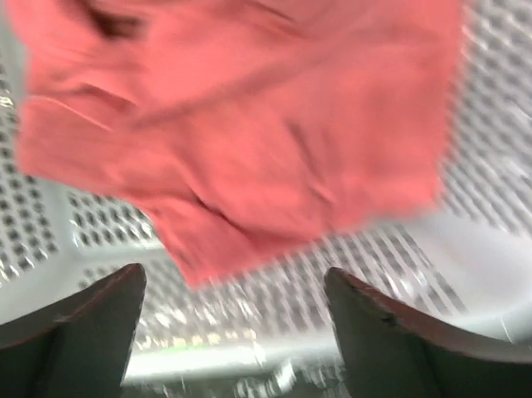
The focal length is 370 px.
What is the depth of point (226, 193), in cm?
25.4
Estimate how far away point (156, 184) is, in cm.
25.1
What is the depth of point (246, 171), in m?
0.246
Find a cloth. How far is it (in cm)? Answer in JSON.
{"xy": [264, 125], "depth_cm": 22.0}
